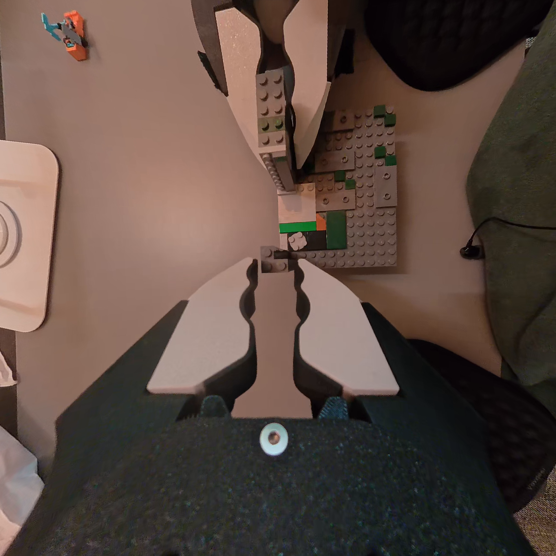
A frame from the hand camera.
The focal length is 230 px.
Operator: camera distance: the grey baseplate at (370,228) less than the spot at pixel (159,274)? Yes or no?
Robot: yes
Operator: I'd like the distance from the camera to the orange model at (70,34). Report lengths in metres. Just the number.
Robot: 0.245
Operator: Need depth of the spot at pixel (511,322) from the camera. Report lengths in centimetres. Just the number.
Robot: 20.0
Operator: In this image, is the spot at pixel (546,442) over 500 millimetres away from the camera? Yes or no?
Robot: no
